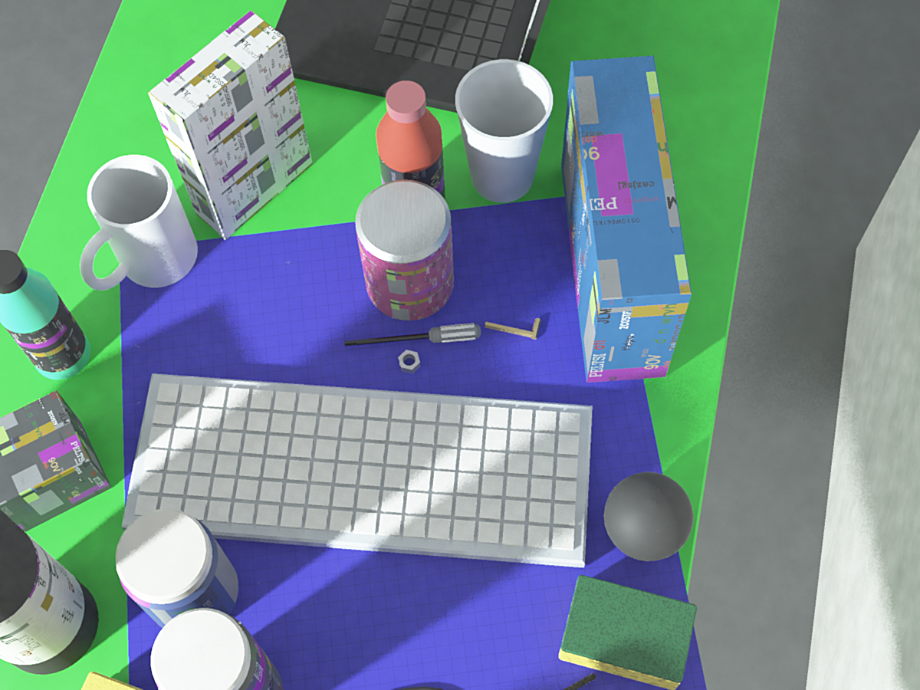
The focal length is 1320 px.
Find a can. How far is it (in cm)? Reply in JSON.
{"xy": [405, 249], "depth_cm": 100.5}
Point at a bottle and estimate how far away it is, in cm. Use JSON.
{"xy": [40, 320], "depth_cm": 99.6}
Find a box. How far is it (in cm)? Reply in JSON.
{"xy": [234, 123], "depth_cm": 103.0}
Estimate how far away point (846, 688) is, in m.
1.599
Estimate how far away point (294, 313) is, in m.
1.106
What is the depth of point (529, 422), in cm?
104.4
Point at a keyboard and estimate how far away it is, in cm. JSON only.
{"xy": [367, 468], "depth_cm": 103.0}
